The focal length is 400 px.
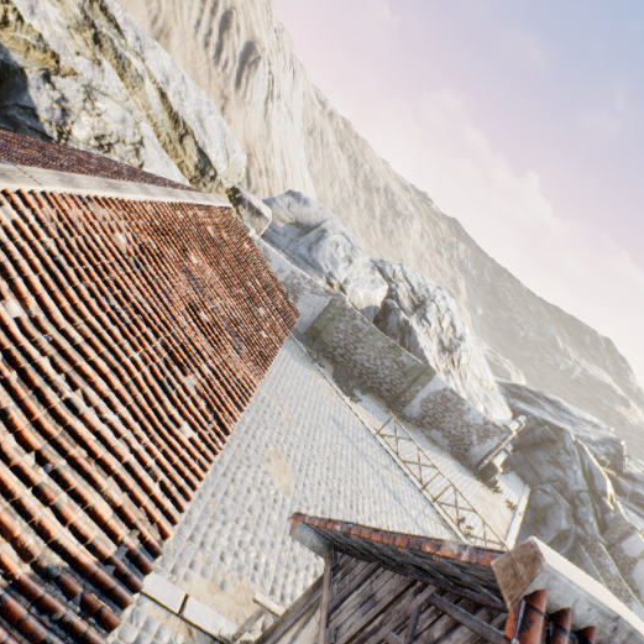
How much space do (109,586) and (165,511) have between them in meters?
0.95

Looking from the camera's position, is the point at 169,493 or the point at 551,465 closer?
the point at 169,493

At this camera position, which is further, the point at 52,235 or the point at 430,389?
the point at 430,389

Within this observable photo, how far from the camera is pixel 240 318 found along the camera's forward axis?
8.83 metres

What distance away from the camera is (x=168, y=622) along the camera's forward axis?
21.7ft

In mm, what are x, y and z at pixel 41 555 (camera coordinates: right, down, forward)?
(-2117, 1770, 3145)

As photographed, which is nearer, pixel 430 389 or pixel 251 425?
pixel 251 425

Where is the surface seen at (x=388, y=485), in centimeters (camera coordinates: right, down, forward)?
(255, 613, 1485)

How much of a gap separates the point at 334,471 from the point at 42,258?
1084cm

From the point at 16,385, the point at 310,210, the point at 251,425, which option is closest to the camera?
the point at 16,385

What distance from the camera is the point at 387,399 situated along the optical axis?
2210cm

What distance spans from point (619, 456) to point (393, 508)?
30.9 meters

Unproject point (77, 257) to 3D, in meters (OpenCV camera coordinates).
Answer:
(-3.16, -0.84, 5.31)

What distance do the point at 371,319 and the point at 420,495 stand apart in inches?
445

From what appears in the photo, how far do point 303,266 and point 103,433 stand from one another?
17.9 metres

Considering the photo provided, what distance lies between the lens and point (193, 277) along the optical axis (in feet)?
25.9

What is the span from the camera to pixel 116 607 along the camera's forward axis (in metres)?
3.47

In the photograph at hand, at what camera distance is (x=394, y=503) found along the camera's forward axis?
1408cm

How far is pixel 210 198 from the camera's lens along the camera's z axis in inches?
455

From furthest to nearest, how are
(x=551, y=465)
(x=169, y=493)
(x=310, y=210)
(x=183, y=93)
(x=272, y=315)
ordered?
(x=551, y=465) → (x=310, y=210) → (x=183, y=93) → (x=272, y=315) → (x=169, y=493)

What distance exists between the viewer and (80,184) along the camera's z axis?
615cm

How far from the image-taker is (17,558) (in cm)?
306

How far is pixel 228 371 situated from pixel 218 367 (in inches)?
9.9
